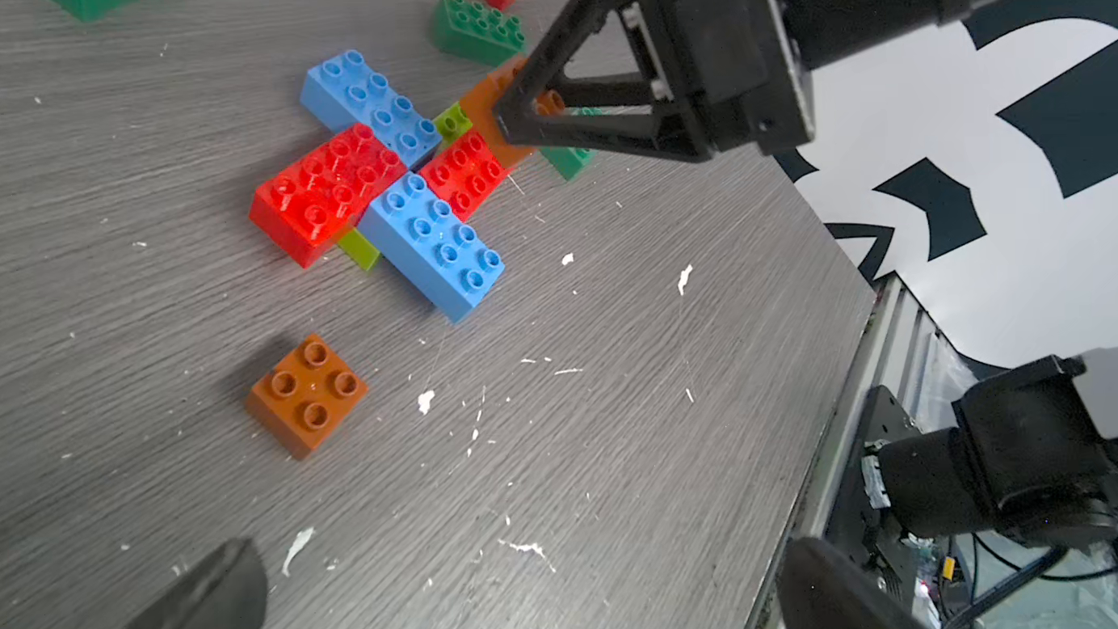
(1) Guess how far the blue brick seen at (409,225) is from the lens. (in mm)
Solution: 244
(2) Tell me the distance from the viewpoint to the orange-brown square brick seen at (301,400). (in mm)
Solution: 203
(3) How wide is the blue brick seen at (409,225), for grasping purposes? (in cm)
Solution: 3.5
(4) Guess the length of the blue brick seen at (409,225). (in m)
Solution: 0.062
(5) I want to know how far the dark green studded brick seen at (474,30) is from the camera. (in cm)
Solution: 37.6
